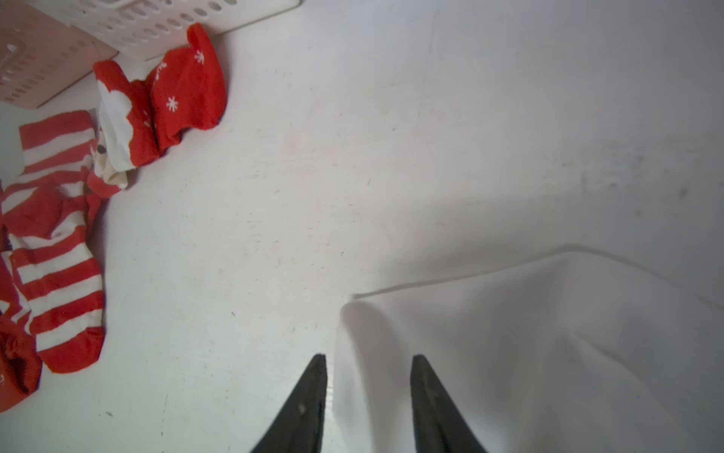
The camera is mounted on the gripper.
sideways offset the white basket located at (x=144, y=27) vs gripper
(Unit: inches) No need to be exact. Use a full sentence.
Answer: For the fingers to line up with the white basket located at (x=144, y=27), the hand should shift 7 inches to the left.
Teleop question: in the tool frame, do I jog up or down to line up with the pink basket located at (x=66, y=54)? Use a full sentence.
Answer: For pointing at the pink basket located at (x=66, y=54), the required vertical shift in the end effector's frame is up.
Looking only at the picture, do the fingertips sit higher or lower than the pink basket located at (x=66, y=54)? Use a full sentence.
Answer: The fingertips are lower in the picture.
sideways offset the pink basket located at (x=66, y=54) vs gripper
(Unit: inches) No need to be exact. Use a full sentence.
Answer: For the fingers to line up with the pink basket located at (x=66, y=54), the hand should shift 12 inches to the left.
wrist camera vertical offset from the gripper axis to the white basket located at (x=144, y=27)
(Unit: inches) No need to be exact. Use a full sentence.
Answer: In the gripper's frame, the white basket located at (x=144, y=27) sits relative to its pointing line, up or down, at 5 inches up.
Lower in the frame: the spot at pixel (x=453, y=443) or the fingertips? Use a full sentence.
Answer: In the frame, the spot at pixel (x=453, y=443) appears lower than the fingertips.
